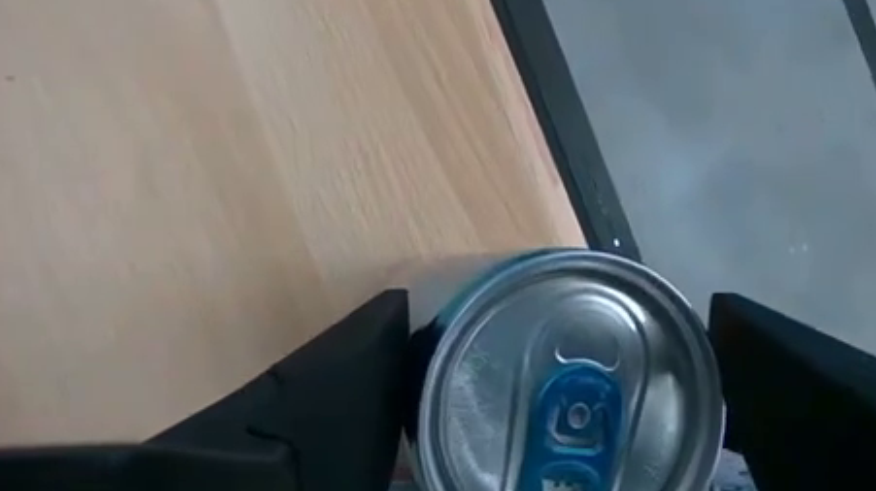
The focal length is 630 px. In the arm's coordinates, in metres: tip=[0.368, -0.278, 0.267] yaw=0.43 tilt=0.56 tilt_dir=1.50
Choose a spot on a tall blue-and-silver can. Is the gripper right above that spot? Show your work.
Tall blue-and-silver can: pixel (568, 402)
Spot straight below the gripper: (578, 313)
Error right in the picture: about -0.005 m
Error up in the picture: about -0.013 m
Picture right, in the arm's axes = (cos(yaw), sin(yaw)) = (cos(0.43), sin(0.43)) = (0.909, 0.417)
Picture up, in the arm's axes = (-sin(yaw), cos(yaw)) = (-0.417, 0.909)
Move = error right * picture right + error up * picture up = -0.005 * (0.909, 0.417) + (-0.013) * (-0.417, 0.909) = (0.001, -0.014) m
New position = tip + move = (0.368, -0.278) + (0.001, -0.014) = (0.369, -0.292) m
Length of the move = sqrt(0.001^2 + (-0.014)^2) = 0.014 m
Lined up (within 0.02 m)? 0.014 < 0.02, so yes
